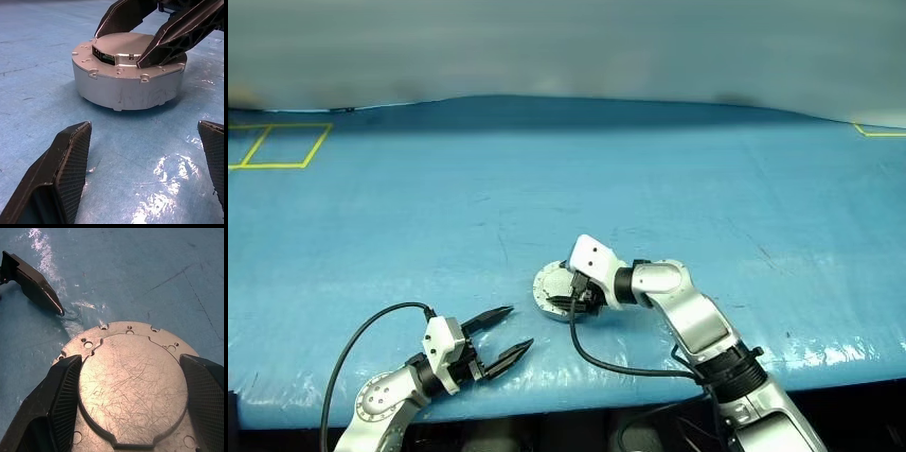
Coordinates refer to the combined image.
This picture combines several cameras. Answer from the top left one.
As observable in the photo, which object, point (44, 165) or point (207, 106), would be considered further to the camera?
point (207, 106)

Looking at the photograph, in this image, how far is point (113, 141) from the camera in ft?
0.400

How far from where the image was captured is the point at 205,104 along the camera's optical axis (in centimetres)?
16.1

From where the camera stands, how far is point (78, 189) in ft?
0.281

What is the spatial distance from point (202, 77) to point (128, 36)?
0.098 metres

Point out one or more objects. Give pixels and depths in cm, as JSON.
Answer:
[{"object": "housing", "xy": [128, 82], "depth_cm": 12.1}]

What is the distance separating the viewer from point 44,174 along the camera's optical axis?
6.4 centimetres

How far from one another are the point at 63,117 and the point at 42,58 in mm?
111

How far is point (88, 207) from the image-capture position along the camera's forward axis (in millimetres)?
87

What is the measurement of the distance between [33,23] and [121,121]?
0.941 feet

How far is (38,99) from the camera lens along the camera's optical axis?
156mm

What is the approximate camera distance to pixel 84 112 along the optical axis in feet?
0.479

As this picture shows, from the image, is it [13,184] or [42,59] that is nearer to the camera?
[13,184]

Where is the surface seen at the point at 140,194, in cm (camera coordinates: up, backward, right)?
(-4.1, -9.4, 1.4)

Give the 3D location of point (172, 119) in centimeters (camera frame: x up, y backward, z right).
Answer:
(-0.6, -14.2, 4.5)

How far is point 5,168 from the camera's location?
0.102 meters

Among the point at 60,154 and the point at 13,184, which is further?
the point at 13,184
